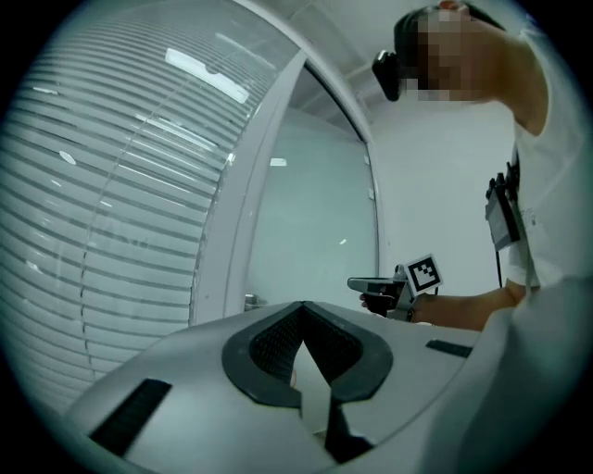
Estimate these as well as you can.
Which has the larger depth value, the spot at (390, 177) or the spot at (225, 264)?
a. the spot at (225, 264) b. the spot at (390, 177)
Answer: b. the spot at (390, 177)
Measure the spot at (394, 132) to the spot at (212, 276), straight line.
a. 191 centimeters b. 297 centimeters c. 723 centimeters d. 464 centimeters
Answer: a. 191 centimeters
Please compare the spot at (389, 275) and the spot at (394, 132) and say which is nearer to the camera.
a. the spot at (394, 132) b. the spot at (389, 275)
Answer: b. the spot at (389, 275)
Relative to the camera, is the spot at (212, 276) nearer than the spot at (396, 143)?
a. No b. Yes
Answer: b. Yes
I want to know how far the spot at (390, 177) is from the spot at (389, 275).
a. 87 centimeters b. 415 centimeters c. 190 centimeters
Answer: a. 87 centimeters
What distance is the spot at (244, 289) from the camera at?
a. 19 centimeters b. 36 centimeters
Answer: a. 19 centimeters
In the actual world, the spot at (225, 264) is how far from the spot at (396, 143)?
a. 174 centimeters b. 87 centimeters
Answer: a. 174 centimeters
